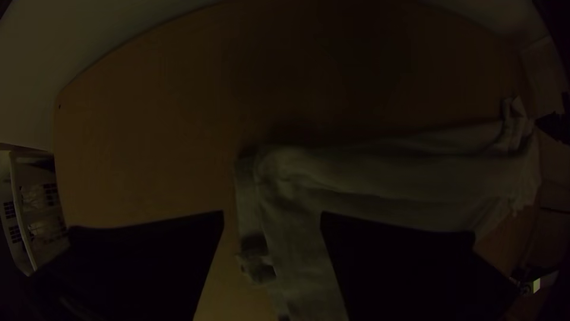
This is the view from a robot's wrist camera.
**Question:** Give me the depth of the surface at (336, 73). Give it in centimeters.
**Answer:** 17.9 centimeters.

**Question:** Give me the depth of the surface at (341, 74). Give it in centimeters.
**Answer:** 17.9 centimeters.

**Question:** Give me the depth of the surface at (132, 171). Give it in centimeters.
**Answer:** 18.2 centimeters.

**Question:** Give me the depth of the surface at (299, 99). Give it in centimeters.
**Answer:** 17.9 centimeters.

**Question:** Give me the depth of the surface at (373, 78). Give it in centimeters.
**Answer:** 17.9 centimeters.

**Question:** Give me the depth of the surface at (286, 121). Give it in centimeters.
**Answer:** 17.9 centimeters.

